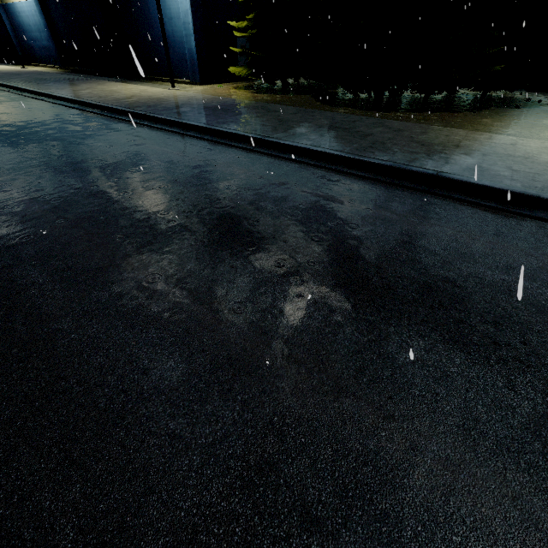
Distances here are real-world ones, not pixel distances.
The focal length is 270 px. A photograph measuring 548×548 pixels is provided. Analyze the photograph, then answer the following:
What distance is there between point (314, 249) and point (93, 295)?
9.95 ft

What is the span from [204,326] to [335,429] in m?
1.65

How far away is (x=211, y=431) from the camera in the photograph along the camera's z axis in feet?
7.26

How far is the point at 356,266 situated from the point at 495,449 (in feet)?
7.73

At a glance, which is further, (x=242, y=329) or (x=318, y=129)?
(x=318, y=129)

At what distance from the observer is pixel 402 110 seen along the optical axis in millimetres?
12898

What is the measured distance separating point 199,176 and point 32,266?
12.4ft

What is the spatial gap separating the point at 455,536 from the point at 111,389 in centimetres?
279

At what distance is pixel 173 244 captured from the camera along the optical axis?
168 inches

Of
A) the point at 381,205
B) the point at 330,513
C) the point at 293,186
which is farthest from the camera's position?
the point at 293,186

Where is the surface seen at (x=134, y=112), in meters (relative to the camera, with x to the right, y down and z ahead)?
(-5.55, -6.40, 10.87)

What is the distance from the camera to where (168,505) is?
6.08ft

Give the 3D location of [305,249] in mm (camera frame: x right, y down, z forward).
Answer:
(479, -374, 4203)

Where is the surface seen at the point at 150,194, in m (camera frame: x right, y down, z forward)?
(-2.54, -1.63, 5.63)

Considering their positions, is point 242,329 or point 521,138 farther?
point 521,138

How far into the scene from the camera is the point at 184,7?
1698 cm

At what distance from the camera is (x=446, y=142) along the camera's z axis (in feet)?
26.6

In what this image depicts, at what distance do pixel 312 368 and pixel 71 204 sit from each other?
17.9 ft

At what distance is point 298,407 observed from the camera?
93.4 inches

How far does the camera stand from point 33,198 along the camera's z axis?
17.8 feet

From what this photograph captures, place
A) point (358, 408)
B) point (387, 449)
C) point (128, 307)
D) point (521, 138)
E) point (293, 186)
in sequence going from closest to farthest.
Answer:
point (387, 449)
point (358, 408)
point (128, 307)
point (293, 186)
point (521, 138)

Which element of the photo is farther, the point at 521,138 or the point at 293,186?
the point at 521,138

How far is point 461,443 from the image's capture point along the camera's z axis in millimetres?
2168
